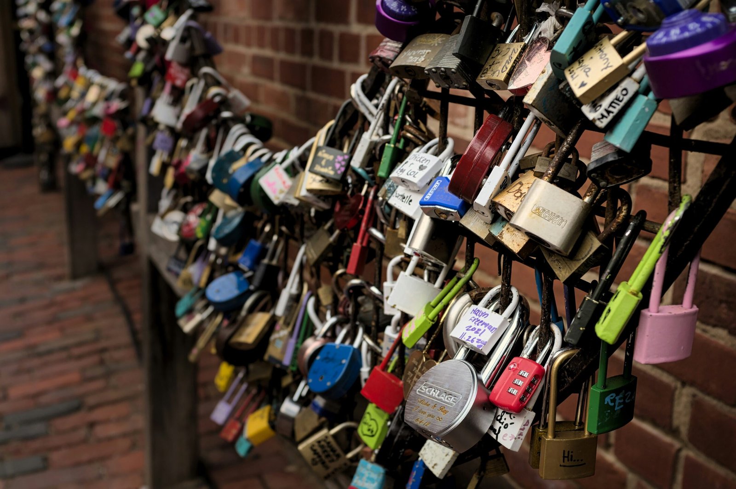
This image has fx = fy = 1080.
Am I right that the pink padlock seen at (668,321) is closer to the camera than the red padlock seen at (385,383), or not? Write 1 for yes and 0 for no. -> 1
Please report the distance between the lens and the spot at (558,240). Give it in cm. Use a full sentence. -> The z-distance from the camera to the spot at (558,240) is 60.8 centimeters.
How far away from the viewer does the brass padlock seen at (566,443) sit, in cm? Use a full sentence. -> The brass padlock seen at (566,443) appears at a camera distance of 64.3 centimeters.
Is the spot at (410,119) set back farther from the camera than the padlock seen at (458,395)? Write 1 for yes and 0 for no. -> 1
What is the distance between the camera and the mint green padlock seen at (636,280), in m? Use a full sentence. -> Seen from the camera, the mint green padlock seen at (636,280) lies at a depth of 0.590 meters.
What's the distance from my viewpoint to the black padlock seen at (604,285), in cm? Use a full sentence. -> From the lens, the black padlock seen at (604,285) is about 60.8 centimeters away.
